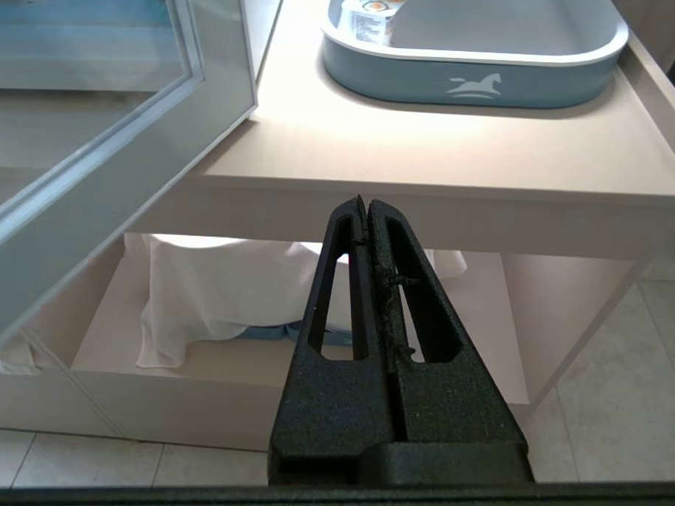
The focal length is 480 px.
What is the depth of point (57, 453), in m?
1.168
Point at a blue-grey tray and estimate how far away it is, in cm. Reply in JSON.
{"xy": [474, 85], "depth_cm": 51.0}
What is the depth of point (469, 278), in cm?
98.5
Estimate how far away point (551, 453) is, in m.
1.162
